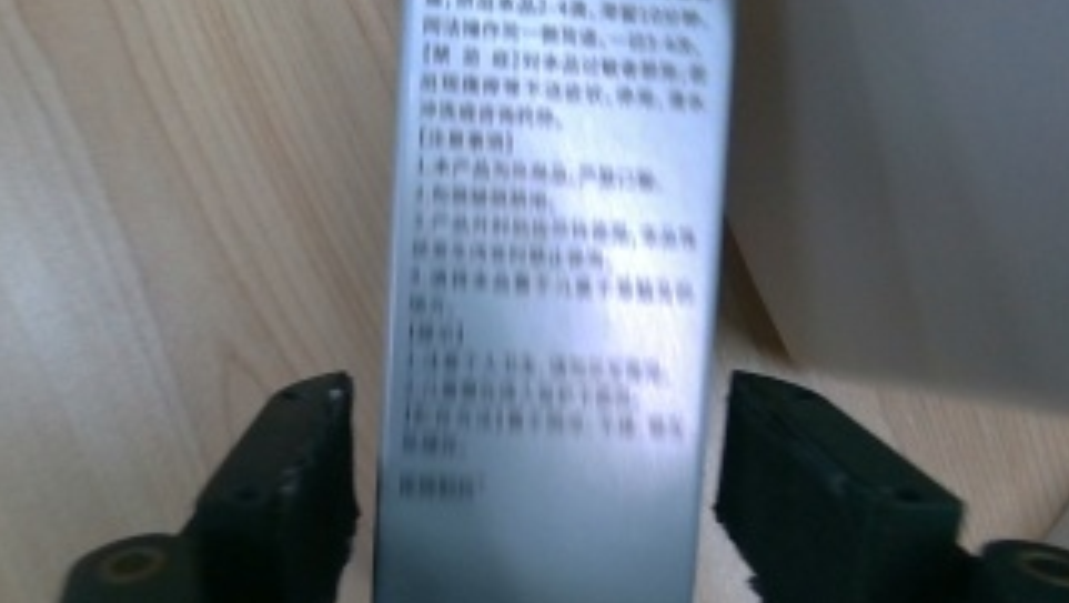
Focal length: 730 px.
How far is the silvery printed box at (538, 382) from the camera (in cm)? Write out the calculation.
Real span ≈ 4.4 cm
Edges: (383, 374), (705, 391)
Apparent span = √((705 − 383)² + (391 − 374)²) = 322 px
Depth = focal length × real span ÷ apparent span = 730 × 4.4 ÷ 322 = 10.0 cm
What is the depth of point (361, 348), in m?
0.163
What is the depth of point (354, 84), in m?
0.160
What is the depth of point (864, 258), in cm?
12.0
